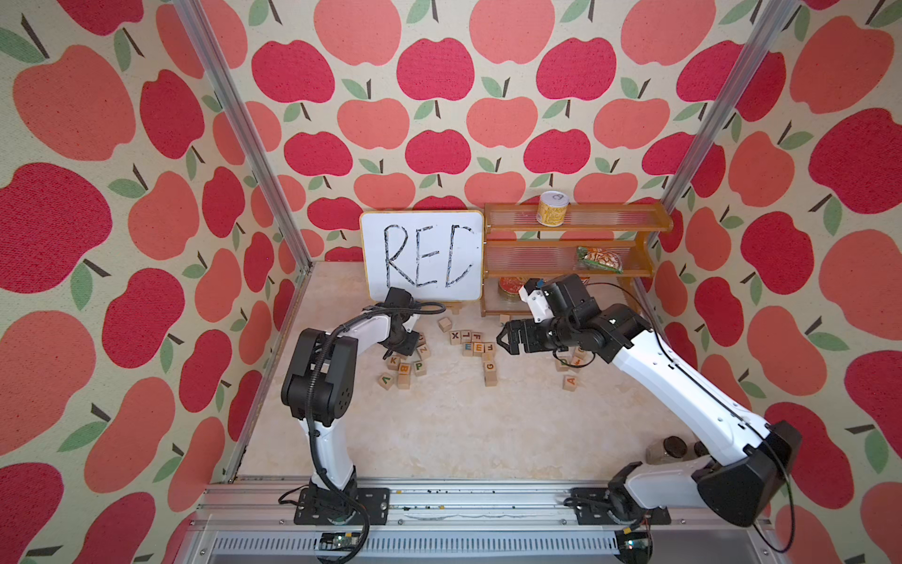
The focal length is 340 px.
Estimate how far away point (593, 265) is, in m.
0.963
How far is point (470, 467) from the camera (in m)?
0.807
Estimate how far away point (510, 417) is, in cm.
88.2
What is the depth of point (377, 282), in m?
1.028
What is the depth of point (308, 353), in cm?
53.5
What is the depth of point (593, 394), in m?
0.925
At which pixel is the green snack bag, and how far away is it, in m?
(602, 257), 0.955 m
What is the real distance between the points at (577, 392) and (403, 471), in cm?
48.9
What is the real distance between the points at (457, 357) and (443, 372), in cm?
6.3
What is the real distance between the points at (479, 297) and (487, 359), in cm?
20.0
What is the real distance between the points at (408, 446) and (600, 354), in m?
0.531
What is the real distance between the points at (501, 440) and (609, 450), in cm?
26.2
